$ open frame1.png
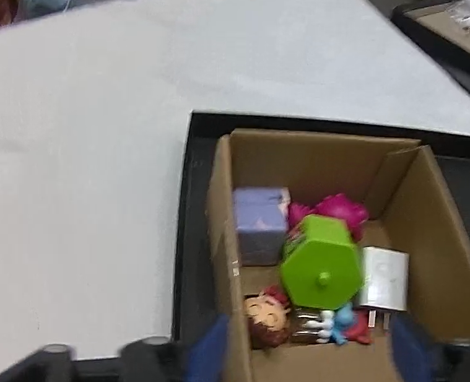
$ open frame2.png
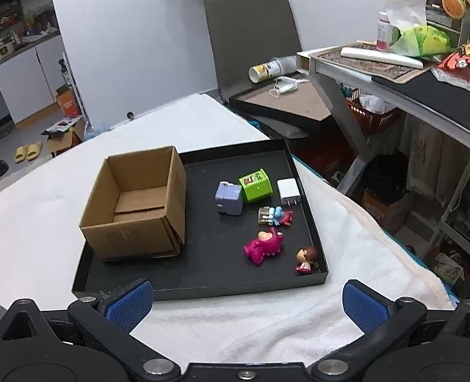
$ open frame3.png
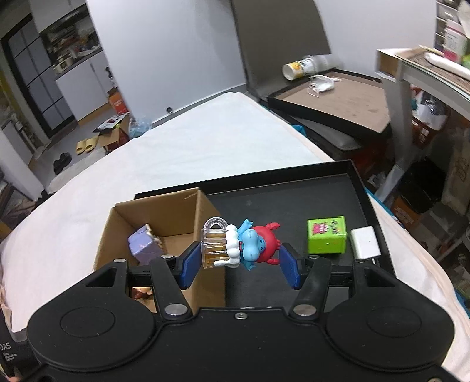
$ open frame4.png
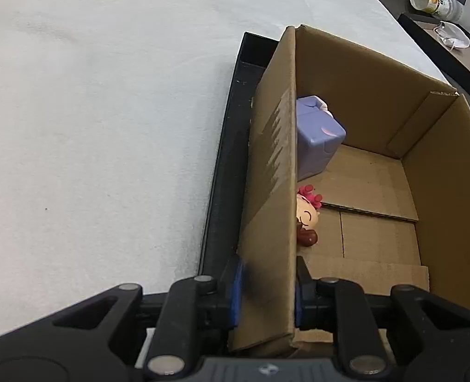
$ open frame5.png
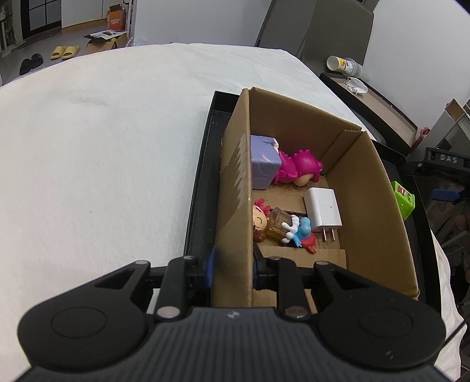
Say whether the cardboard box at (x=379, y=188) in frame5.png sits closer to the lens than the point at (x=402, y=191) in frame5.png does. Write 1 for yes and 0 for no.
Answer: 1
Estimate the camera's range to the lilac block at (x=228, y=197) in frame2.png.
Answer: 48.6cm
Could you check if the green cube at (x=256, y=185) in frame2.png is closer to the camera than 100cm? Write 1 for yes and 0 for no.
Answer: 1
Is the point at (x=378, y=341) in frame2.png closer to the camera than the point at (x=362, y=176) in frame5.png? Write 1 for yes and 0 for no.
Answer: 1
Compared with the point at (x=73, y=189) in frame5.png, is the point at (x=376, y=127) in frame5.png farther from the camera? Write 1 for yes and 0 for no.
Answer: 1
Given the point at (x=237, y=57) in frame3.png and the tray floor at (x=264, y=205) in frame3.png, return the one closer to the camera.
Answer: the tray floor at (x=264, y=205) in frame3.png
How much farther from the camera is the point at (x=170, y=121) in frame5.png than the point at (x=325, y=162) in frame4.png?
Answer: 3.6cm
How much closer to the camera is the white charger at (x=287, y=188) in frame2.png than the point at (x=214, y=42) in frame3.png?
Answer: 67.9cm
